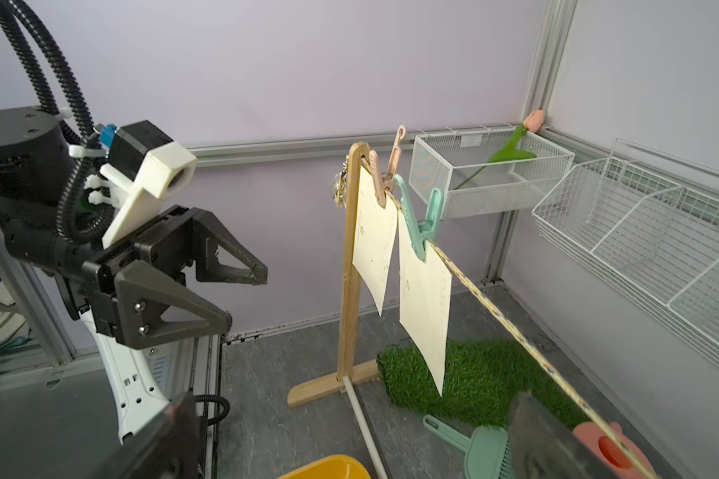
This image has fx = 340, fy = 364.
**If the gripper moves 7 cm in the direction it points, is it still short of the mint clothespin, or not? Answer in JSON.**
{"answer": true}

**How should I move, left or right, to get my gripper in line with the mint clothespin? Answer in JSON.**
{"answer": "right"}

